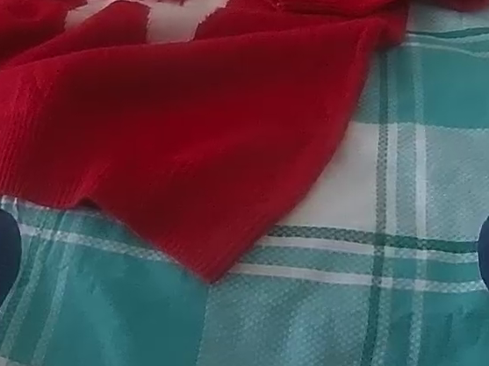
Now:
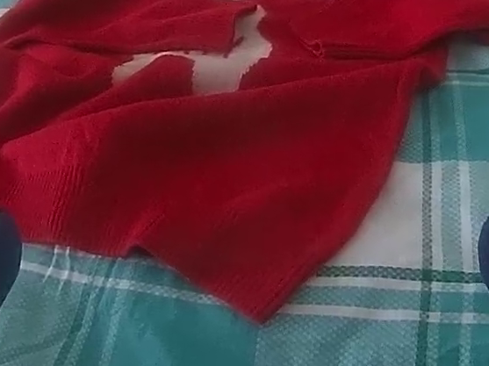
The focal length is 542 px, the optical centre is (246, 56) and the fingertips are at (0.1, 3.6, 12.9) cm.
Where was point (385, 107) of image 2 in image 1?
[343, 66]
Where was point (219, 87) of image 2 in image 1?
[174, 36]
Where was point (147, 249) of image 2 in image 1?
[96, 202]
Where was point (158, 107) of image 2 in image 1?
[111, 54]
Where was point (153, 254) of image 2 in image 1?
[102, 207]
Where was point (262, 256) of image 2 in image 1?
[213, 213]
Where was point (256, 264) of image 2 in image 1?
[207, 221]
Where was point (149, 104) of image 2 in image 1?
[102, 50]
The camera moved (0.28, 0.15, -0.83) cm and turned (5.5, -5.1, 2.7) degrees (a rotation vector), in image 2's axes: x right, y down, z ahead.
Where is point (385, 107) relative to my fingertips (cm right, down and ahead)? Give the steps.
In image 1: (343, 66)
Lens distortion: too large to triangulate
Depth ≈ 32.0 cm
Right of the camera ≈ 8.5 cm
Down from the camera ≈ 3.1 cm
From the fingertips = (right, down, depth) − fingertips = (8.5, 3.1, 32.0) − (0.1, 3.6, 12.9) = (8.4, -0.5, 19.1) cm
Between the fingers? no
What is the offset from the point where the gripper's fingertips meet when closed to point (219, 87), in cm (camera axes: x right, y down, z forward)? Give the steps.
In image 1: (174, 36)
Lens distortion: small
Corrected for the turn = (174, 36) rotated by (-5.5, 5.1, -2.7) degrees = (223, 90)
Shift in x = 223 − 219 = 4 px, too small to triangulate
Depth ≈ 35.9 cm
Right of the camera = (x − centre x) × depth ÷ focal length = (219 − 246) × 35.9 ÷ 542 = -1.8 cm
Down from the camera = (y − centre y) × depth ÷ focal length = (87 − 56) × 35.9 ÷ 542 = 2.1 cm
From the fingertips = (right, down, depth) − fingertips = (-1.8, 2.1, 35.9) − (0.1, 3.6, 12.9) = (-1.9, -1.5, 23.0) cm
Between the fingers? no
